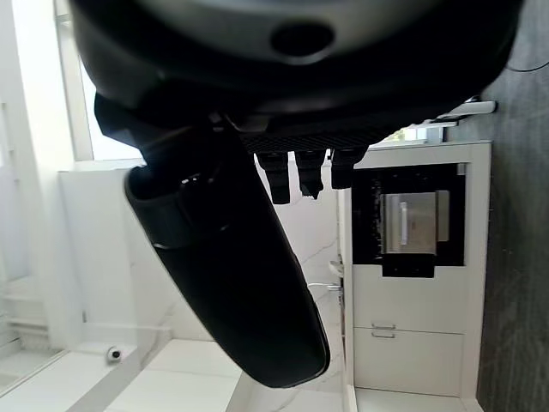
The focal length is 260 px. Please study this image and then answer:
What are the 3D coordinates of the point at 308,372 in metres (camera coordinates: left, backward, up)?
(-0.011, -0.083, -0.051)

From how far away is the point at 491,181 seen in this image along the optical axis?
1.287 metres

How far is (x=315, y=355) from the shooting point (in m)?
0.081

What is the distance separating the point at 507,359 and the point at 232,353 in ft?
5.561

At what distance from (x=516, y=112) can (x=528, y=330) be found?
921mm

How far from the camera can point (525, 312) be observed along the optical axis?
1091mm

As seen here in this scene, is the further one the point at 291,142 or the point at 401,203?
the point at 401,203

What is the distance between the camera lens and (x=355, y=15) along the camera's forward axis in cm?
3.7

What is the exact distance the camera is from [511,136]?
3.748ft

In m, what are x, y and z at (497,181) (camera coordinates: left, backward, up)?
(-1.074, -1.252, 0.156)

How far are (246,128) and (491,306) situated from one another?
1.743m

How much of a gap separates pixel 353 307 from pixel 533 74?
4.362ft

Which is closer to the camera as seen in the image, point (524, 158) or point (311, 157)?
point (311, 157)

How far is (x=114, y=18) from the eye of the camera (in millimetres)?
37

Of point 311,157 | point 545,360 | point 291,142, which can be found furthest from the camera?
point 545,360

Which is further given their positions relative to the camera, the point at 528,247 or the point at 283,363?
the point at 528,247

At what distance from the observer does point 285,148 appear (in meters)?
0.097

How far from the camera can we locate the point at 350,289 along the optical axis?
1483 millimetres

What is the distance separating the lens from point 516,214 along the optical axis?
1131 mm

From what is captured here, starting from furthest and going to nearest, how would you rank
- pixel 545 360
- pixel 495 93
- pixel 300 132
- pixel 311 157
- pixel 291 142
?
pixel 495 93
pixel 545 360
pixel 311 157
pixel 291 142
pixel 300 132

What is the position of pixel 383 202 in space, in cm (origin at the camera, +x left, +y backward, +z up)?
(-49.0, -116.2, 5.3)

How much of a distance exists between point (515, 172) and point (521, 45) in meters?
0.529

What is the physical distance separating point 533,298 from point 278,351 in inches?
57.67
